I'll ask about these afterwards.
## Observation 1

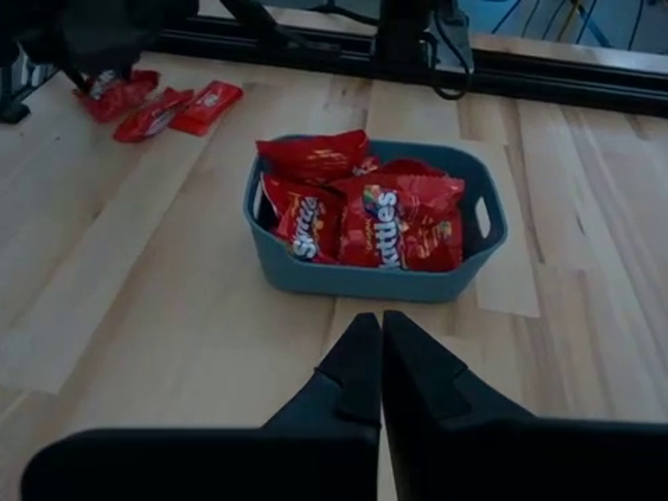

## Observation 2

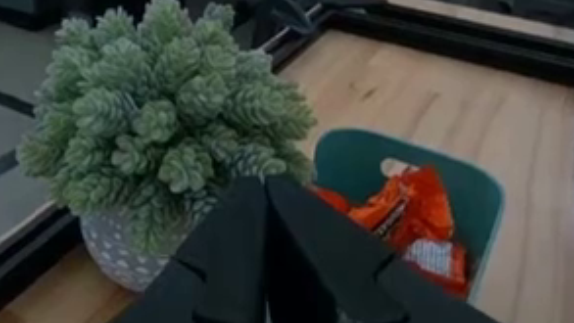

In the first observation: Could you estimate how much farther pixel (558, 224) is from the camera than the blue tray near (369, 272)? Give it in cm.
The range offset of pixel (558, 224) beyond the blue tray near (369, 272) is 9.5cm.
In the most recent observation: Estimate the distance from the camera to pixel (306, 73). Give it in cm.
The distance from the camera to pixel (306, 73) is 60.0cm.
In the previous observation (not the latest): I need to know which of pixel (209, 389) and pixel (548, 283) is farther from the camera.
Of pixel (209, 389) and pixel (548, 283), the one farther from the camera is pixel (548, 283).
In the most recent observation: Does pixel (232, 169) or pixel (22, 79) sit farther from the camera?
Of pixel (232, 169) and pixel (22, 79), the one with the larger depth is pixel (22, 79).
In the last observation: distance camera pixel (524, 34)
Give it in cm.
By my estimate, pixel (524, 34) is 72.0cm from the camera.
